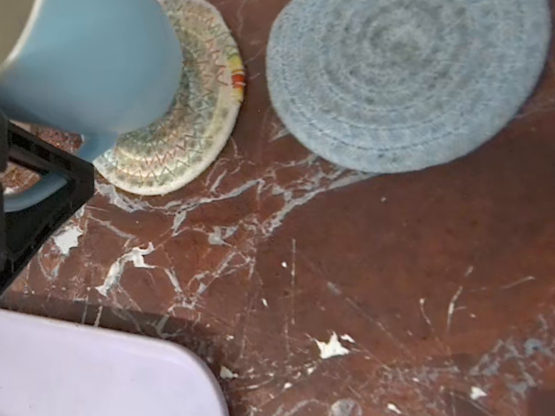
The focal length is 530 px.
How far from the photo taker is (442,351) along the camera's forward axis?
9.22 inches

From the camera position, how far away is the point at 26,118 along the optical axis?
19.5cm

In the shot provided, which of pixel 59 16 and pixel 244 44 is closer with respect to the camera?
pixel 59 16

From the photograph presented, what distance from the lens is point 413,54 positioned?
24.6 cm

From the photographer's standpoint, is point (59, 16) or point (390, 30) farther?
point (390, 30)

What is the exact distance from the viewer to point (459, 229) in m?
0.238

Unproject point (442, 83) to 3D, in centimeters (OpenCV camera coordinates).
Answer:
(6.3, -4.8, 24.1)

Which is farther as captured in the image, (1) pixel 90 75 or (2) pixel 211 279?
(2) pixel 211 279

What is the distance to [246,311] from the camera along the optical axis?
0.259m

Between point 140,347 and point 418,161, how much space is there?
15.2 cm

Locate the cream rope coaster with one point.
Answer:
(193, 121)

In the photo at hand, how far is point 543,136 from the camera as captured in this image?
23.4 cm

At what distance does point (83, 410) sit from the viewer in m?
0.277

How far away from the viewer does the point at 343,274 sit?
249 millimetres

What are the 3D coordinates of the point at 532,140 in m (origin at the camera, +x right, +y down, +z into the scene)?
(0.091, -0.025, 0.235)

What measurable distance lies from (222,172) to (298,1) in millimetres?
87

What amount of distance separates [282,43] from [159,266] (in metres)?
0.123

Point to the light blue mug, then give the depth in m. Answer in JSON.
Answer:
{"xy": [82, 42], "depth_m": 0.179}

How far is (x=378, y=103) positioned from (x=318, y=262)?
0.229 ft
